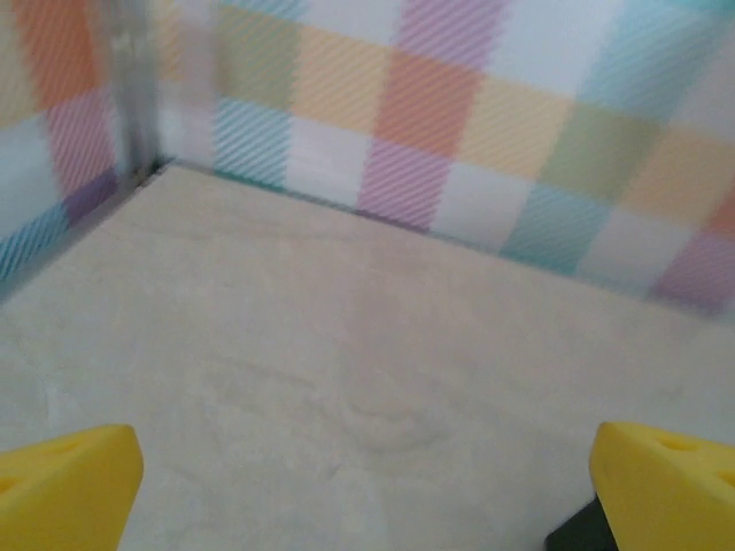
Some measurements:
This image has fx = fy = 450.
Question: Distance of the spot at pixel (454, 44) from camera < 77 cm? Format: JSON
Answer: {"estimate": true}

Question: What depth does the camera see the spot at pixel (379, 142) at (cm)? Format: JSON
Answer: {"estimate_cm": 47.1}

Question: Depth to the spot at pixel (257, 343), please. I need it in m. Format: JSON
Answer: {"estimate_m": 0.336}

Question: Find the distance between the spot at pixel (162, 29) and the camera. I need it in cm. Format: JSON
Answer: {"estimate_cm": 44.5}

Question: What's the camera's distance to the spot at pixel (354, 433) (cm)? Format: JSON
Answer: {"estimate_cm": 29.6}

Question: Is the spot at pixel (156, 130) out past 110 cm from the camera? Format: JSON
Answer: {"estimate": false}

